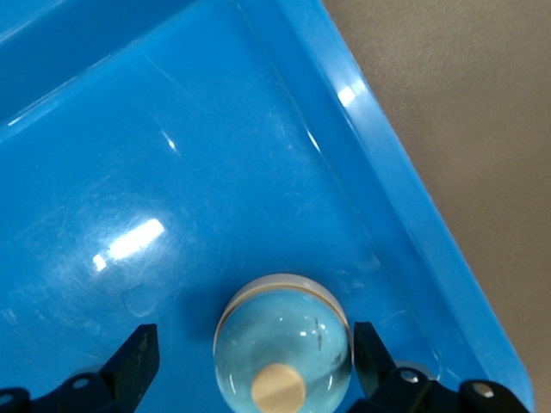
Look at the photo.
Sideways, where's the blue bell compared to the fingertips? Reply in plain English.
14 mm right, more or less.
